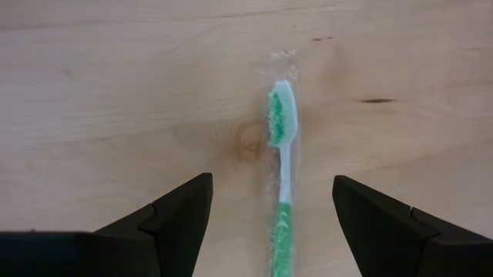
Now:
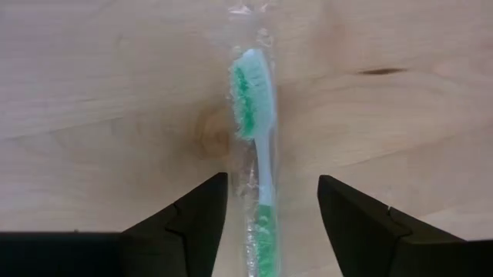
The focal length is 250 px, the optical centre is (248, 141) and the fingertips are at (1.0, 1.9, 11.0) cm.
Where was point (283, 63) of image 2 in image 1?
[303, 91]
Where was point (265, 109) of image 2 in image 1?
[291, 125]
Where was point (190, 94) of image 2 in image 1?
[234, 111]
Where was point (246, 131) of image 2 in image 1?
[275, 141]
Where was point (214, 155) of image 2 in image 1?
[247, 159]
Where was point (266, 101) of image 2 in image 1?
[292, 119]
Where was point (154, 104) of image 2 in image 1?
[206, 117]
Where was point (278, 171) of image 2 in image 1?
[299, 174]
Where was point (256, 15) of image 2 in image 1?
[288, 57]
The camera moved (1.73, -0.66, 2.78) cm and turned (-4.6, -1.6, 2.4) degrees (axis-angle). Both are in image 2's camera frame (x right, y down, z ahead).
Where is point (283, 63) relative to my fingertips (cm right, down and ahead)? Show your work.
Match in image 1: (303, 91)
Lens distortion: small
With the camera's turn undone = (303, 91) rotated by (4.6, 1.6, -2.4) degrees = (309, 67)
Shift in x = 309 - 283 = 26 px
Pixels from centre = 309 - 248 = 61 px
Depth = (focal length * move right - pixels from centre * move ahead) / shift = (250 * 1.73 - 61 * 2.78) / 26 = (432.5 - 169.58) / 26 = 262.92 / 26 = 10.1 cm
Right of the camera = (x - centre x) * depth / focal length = (283 - 248) * 10.1 / 250 = 1.4 cm
Down from the camera = (y - centre y) * depth / focal length = (63 - 141) * 10.1 / 250 = -3.2 cm
Offset = (right, down, depth) - fingertips = (1.4, -3.2, 10.1) - (1.0, 1.9, 11.0) = (0.4, -5.1, -0.9) cm
Would closing now pinch that exact spot? no
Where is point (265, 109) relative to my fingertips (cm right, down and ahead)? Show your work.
Match in image 1: (291, 125)
Lens distortion: small
With the camera's turn undone = (291, 125) rotated by (4.6, 1.6, -2.4) degrees = (297, 103)
Shift in x = 297 - 265 = 32 px
Pixels from centre = 297 - 248 = 49 px
Depth = (focal length * move right - pixels from centre * move ahead) / shift = (250 * 1.73 - 49 * 2.78) / 32 = (432.5 - 136.22) / 32 = 296.28 / 32 = 9.3 cm
Right of the camera = (x - centre x) * depth / focal length = (265 - 248) * 9.3 / 250 = 0.6 cm
Down from the camera = (y - centre y) * depth / focal length = (109 - 141) * 9.3 / 250 = -1.2 cm
Offset = (right, down, depth) - fingertips = (0.6, -1.2, 9.3) - (1.0, 1.9, 11.0) = (-0.4, -3.1, -1.7) cm
Would closing now pinch that exact spot? no
